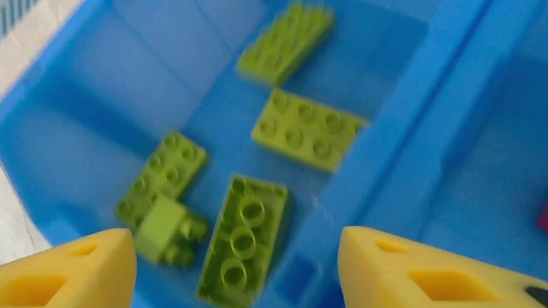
Planning a pinch grasp on the lime brick @ column 167, row 238: how wide is it? Reply in plain English.
=> That'd be about 0.032 m.
quick check: the small green brick @ column 282, row 47 or the lime brick @ column 167, row 238 closer to cam? Reply in plain English.
=> The nearer one is the lime brick.
